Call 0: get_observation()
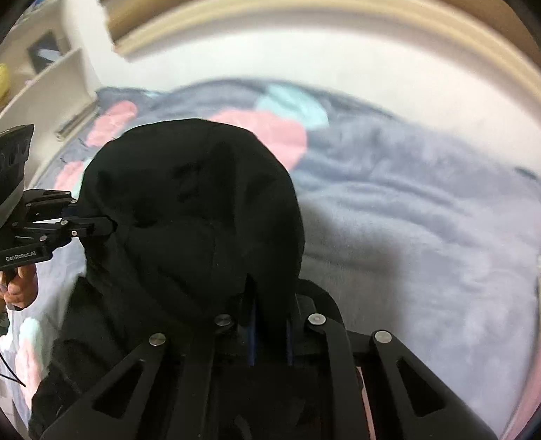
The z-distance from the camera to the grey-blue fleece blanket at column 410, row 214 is 23.7 centimetres.
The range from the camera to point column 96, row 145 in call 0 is 47.4 centimetres.
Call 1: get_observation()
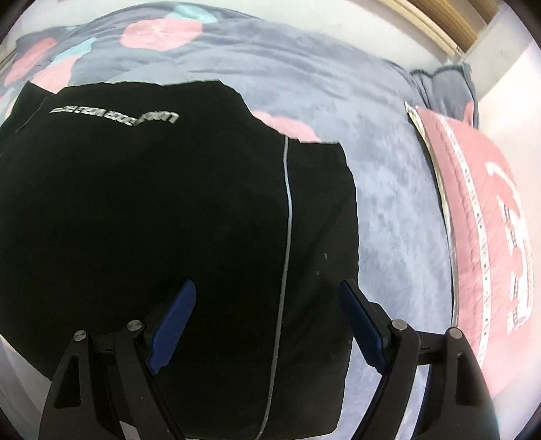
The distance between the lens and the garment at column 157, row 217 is 13.5 centimetres.
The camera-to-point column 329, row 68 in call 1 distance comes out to 37.2 centimetres.
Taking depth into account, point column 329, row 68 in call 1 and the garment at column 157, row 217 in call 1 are 45.3 centimetres apart.
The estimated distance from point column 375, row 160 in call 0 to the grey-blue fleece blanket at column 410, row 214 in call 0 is 10.0 centimetres.
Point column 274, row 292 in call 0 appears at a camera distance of 9.8 centimetres.
